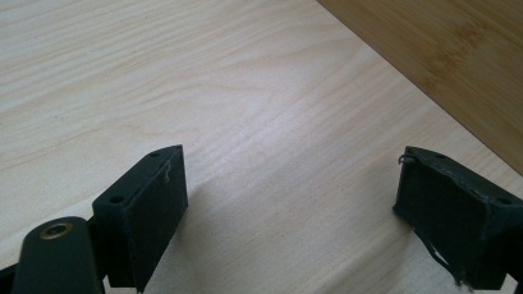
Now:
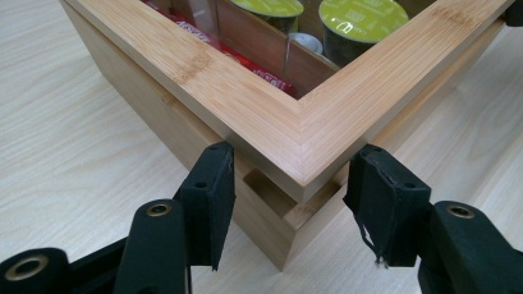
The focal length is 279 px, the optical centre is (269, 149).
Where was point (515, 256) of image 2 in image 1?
on the gripper
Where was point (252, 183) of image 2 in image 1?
moved
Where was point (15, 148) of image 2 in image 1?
[165, 29]
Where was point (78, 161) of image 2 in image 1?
[251, 54]
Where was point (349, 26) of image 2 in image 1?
out of view
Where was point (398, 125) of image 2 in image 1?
out of view
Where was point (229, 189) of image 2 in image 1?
on the gripper
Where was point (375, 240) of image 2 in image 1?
on the gripper
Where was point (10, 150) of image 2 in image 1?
[159, 30]
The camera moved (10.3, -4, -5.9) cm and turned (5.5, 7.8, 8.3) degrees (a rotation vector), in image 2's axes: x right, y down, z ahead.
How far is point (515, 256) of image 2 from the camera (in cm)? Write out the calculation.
Same point in image 1: it moves with the camera, so can't triangulate
Estimated depth ≈ 5.3 cm
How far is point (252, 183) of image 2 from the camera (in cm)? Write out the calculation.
Same point in image 1: it moved, so can't triangulate
Estimated depth ≈ 9.7 cm
